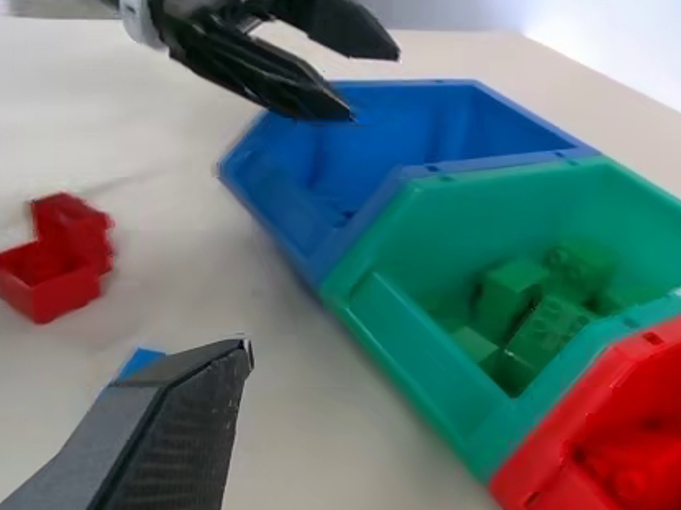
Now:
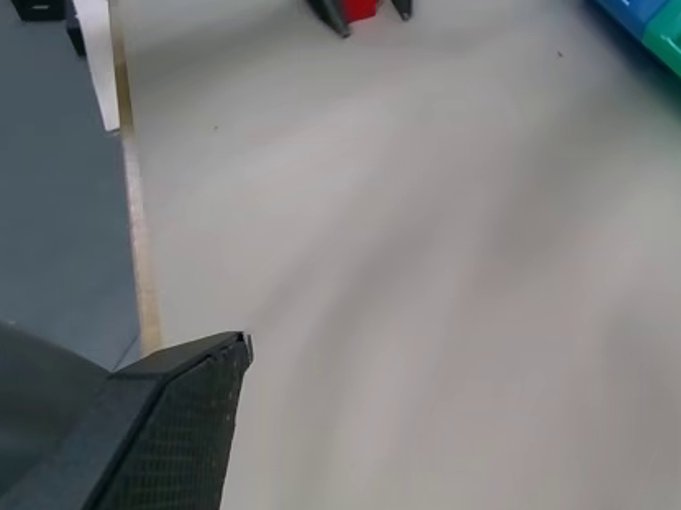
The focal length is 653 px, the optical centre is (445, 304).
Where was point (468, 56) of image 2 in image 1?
[167, 298]
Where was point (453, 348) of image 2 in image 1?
out of view
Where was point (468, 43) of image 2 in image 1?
[168, 284]
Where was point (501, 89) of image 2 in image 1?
[196, 331]
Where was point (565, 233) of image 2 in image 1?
[243, 479]
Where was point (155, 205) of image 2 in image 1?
out of view
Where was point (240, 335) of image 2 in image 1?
on the gripper
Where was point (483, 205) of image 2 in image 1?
hidden
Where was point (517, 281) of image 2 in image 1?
out of view
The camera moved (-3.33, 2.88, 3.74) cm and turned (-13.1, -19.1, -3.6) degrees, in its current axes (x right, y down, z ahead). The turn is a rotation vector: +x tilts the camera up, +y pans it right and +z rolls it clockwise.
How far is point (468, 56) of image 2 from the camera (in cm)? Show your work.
Same point in image 1: (167, 298)
Lens distortion: small
With the camera's turn undone = (167, 298) rotated by (13.1, 19.1, 3.6) degrees = (401, 141)
Disparity in y = 141 − 56 = 85 px
Pixels from centre = 141 − 304 = -163 px
Depth = (focal length × move down − pixels from centre × move ahead) ÷ disparity = (653 × 2.88 − (-163) × 3.74) ÷ 85 = (1880.64 − (-609.62)) ÷ 85 = 2490.26 ÷ 85 = 29.3 cm
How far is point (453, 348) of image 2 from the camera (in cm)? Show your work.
Same point in image 1: out of view, so can't triangulate
Depth by eye ≈ 19.1 cm
